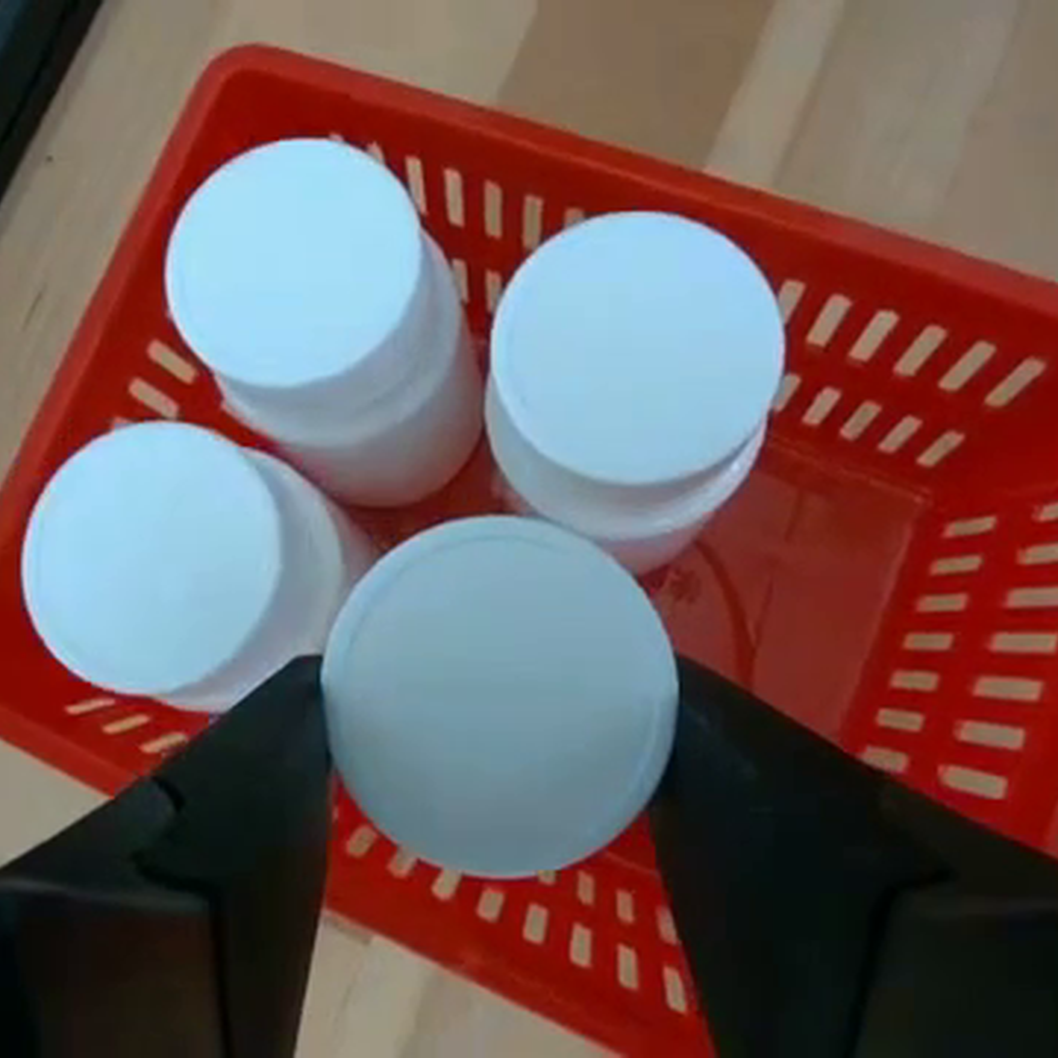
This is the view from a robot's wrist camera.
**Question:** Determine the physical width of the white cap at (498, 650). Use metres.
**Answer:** Approximately 0.033 m

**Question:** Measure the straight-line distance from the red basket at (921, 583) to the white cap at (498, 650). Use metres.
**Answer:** Approximately 0.110 m

